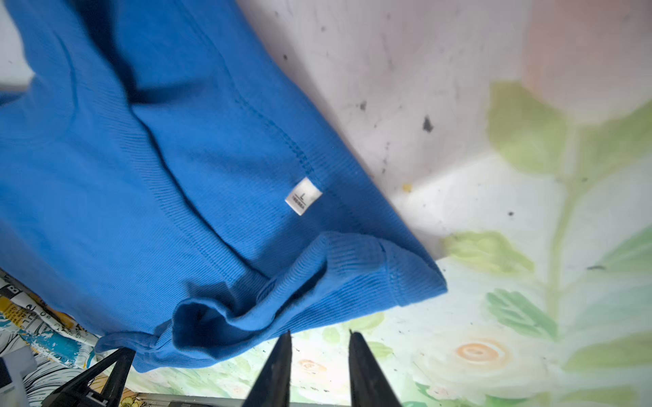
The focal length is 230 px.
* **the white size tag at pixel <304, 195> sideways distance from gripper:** left 7 mm
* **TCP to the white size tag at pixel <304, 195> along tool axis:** 45 mm
